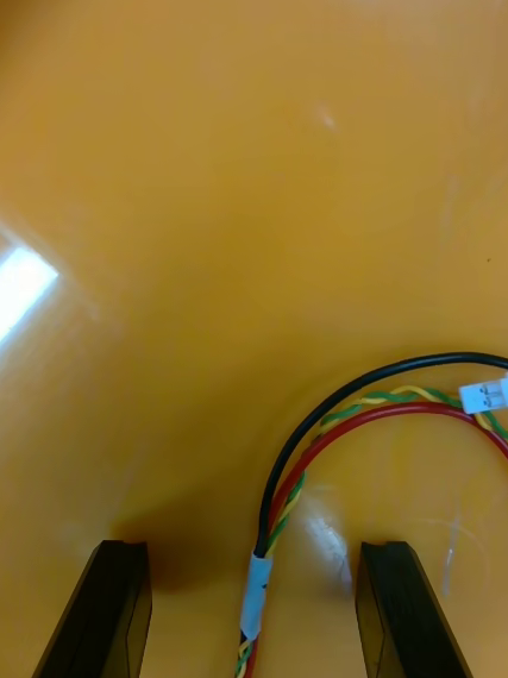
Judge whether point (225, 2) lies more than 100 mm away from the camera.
No

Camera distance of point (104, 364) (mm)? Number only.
90

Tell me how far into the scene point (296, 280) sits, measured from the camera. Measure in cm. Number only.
8.3

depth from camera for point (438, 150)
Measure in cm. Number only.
7.5

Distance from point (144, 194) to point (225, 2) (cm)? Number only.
3.1

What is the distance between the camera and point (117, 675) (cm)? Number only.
8.0

